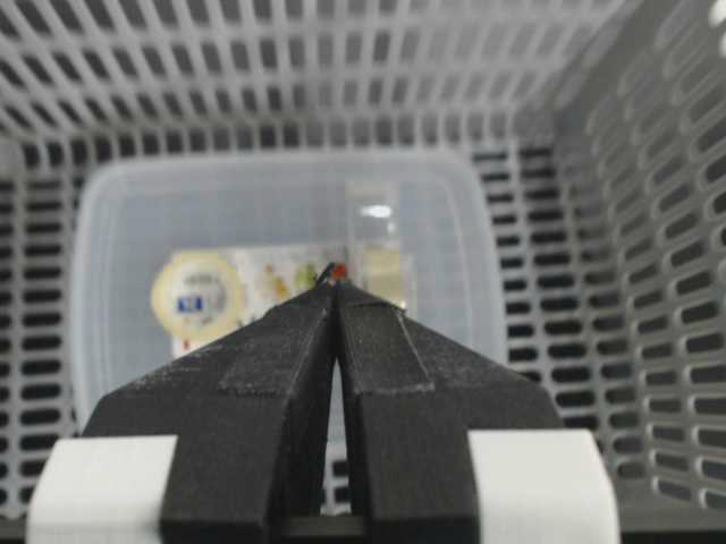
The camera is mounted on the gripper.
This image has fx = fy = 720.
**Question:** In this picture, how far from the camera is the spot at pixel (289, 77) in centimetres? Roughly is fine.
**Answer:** 40

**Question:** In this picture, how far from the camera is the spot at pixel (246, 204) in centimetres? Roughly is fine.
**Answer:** 36

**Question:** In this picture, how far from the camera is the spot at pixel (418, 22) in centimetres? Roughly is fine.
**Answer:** 36

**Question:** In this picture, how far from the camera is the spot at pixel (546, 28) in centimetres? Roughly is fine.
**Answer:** 38

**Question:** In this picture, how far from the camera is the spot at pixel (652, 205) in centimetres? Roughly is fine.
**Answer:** 39

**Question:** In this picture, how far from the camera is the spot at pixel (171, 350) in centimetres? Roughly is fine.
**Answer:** 34

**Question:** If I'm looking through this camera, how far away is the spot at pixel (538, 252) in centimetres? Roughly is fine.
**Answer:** 44

